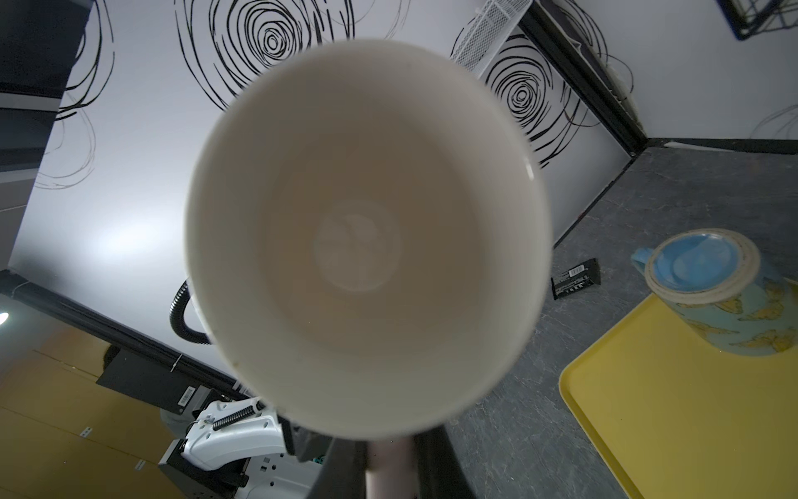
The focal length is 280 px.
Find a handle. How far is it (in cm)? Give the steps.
Location: (391, 473)
Opposite edges: (368, 468), (417, 468)
Apparent size = 417 − 368 = 49 px
Actual size ≈ 1.1 cm
Depth = focal length × actual size ÷ apparent size = 280 × 1.1 ÷ 49 = 6.3 cm
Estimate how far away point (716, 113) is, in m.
0.440
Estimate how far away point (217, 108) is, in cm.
53.7
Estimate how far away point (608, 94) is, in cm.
55.3
